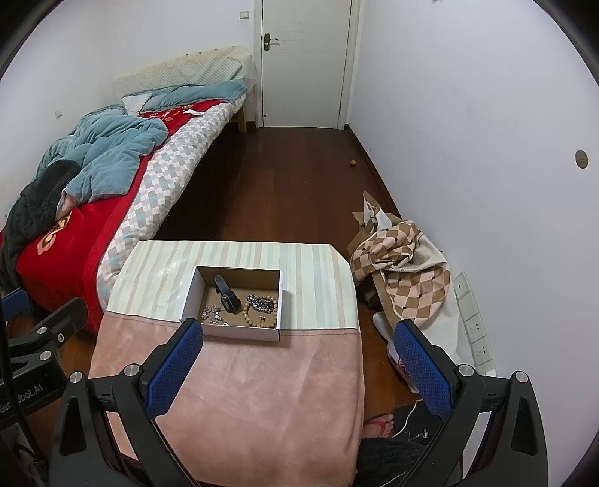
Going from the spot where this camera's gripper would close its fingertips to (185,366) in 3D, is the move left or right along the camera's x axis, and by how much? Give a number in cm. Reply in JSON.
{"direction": "left", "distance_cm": 5.1}

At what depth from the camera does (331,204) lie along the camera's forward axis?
1363 millimetres

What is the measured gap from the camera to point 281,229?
1.21 meters

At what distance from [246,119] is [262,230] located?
5.100 ft

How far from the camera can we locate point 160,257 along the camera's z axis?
51.6 centimetres

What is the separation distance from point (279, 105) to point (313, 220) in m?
1.49

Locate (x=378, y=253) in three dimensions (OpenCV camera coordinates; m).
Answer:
(0.281, -0.003, 0.778)

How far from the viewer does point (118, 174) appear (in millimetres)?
595

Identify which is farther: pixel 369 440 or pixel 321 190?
pixel 321 190

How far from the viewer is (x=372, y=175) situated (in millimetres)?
1579

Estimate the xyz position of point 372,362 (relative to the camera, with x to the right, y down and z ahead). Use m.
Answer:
(0.285, 0.412, 0.787)

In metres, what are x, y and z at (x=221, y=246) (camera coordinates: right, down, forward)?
(-0.188, -0.020, 0.547)

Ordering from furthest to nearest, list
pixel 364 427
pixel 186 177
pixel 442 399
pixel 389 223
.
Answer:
pixel 389 223
pixel 186 177
pixel 364 427
pixel 442 399

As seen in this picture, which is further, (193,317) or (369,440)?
(369,440)

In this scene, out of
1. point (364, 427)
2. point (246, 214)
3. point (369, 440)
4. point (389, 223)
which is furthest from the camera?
point (246, 214)

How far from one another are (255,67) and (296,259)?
6.756 feet

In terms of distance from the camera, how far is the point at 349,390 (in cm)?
35.6

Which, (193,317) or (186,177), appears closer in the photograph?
(193,317)

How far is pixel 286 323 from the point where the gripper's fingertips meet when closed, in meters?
0.32

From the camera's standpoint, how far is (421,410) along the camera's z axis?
0.62 m

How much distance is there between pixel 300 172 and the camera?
1.58 m

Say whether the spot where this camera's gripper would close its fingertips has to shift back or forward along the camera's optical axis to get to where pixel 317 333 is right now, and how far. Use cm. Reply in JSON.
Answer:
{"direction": "forward", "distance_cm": 29.6}

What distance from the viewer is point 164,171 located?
73.5 cm

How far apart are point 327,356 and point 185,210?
4.044ft

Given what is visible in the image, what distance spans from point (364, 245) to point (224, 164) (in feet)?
4.25

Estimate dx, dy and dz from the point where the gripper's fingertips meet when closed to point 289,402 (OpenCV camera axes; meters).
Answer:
(-0.017, 0.218, 0.210)

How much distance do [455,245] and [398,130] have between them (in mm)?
775
